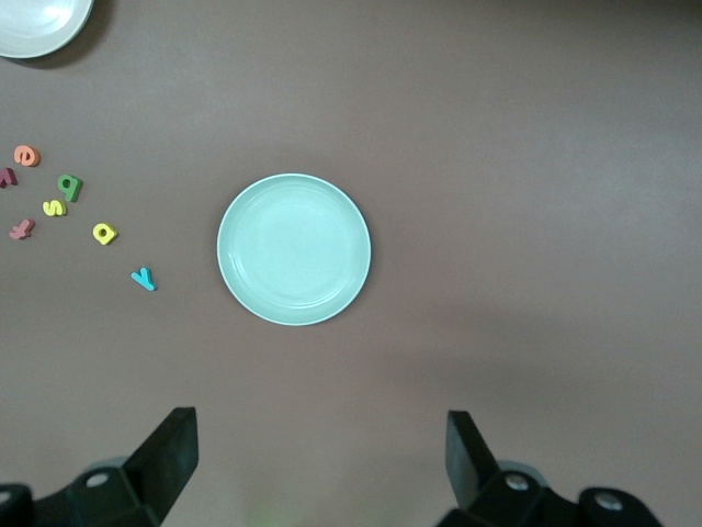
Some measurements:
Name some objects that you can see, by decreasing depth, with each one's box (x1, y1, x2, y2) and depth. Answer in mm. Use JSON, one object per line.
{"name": "yellow letter", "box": [93, 223, 118, 245], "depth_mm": 571}
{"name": "turquoise plate", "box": [217, 173, 371, 326], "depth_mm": 569}
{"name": "yellow letter", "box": [43, 200, 67, 216], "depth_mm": 556}

